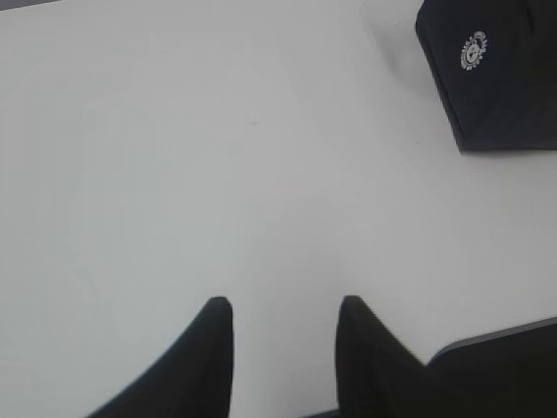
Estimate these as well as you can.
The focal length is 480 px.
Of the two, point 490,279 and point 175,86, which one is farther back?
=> point 175,86
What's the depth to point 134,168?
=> 17.8 inches
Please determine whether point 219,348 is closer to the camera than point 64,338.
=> yes
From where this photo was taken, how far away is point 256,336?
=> 13.9 inches
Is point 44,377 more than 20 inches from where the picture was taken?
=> no
